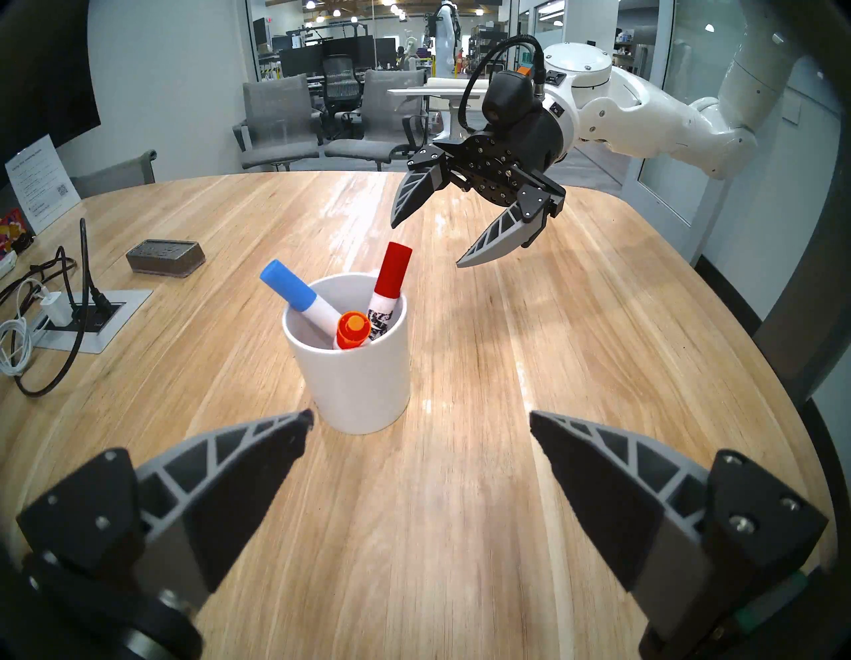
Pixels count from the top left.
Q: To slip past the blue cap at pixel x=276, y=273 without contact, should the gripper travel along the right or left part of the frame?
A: right
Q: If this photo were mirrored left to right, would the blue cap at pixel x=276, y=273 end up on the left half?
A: no
